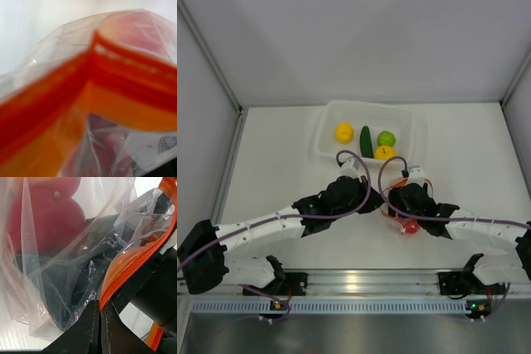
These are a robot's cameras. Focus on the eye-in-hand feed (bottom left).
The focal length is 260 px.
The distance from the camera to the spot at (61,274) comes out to 20.8 cm.
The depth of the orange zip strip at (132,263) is 14.9 cm.
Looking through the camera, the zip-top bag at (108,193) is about 39.0 cm away.
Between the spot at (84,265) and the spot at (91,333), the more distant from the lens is the spot at (84,265).
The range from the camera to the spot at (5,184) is 28.2 cm.
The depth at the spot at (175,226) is 17.5 cm.
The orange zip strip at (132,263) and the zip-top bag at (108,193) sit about 26.3 cm from each other.
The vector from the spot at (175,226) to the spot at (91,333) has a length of 11.2 cm.
